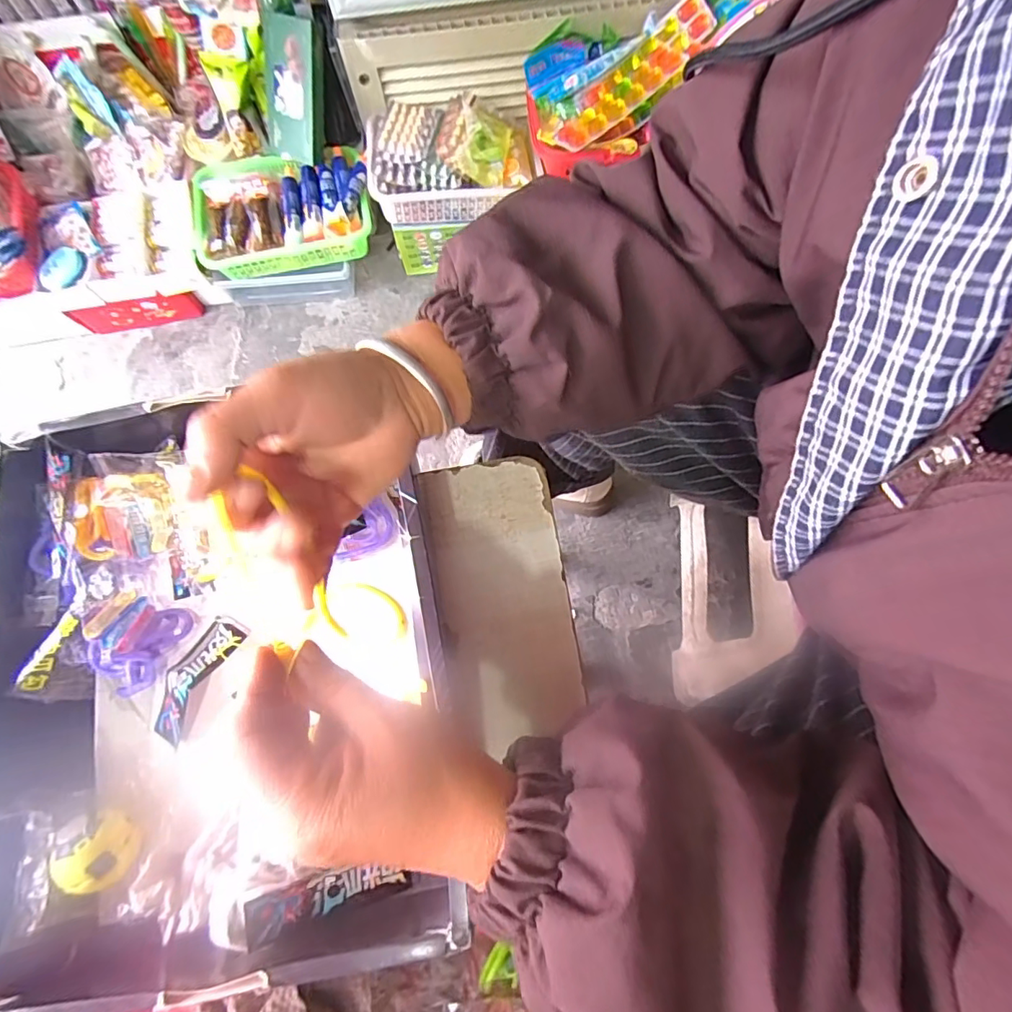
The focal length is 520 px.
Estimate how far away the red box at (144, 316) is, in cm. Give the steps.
Endpoints: (77, 323), (204, 303)
True size ≈ 22.2 cm
Size in the image = √((204 − 77)² + (323 − 303)²) = 129 px
Distance = focal length × true size / size in the image = 520 × 22.2 / 129 = 89.5 cm
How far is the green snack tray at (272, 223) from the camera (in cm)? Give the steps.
Endpoints: (192, 229), (370, 199)
True size ≈ 30.0 cm
Size in the image = √((370 − 192)² + (229 − 199)²) = 181 px
Distance = focal length × true size / size in the image = 520 × 30.0 / 181 = 86.2 cm
